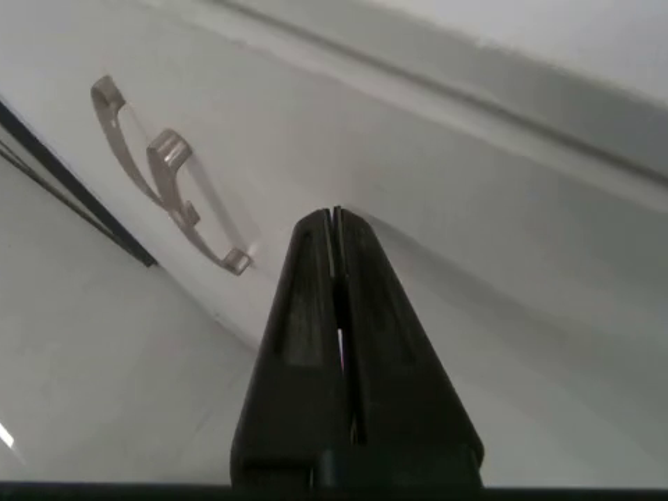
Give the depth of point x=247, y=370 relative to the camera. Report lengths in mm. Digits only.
787
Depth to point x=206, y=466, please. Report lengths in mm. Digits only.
738
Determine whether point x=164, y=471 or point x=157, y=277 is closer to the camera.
point x=164, y=471
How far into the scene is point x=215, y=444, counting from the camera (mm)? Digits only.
745
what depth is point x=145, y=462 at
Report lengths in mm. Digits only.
749
